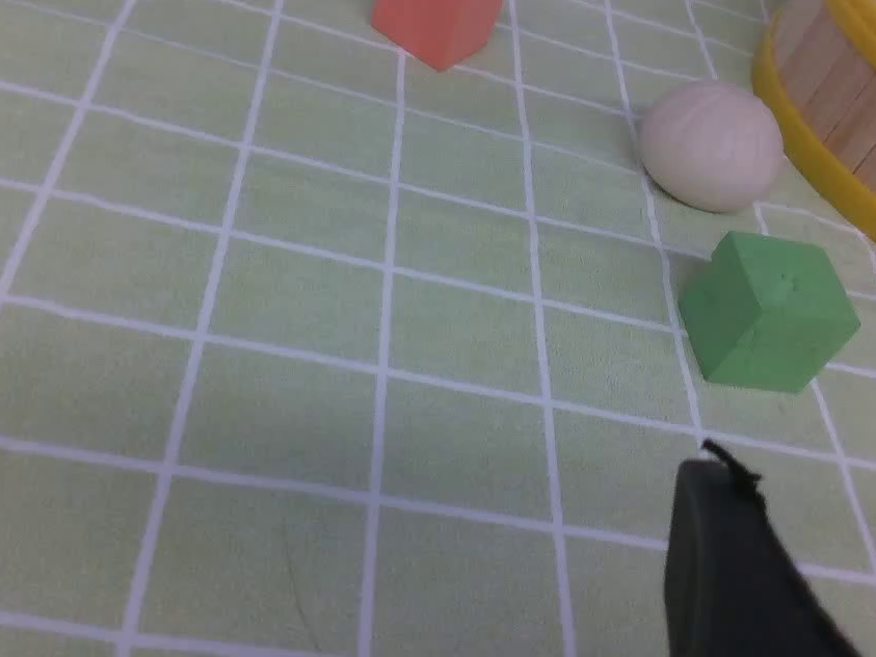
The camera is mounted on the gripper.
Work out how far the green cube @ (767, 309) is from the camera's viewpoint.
~0.275 metres
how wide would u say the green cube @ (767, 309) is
~0.057 metres
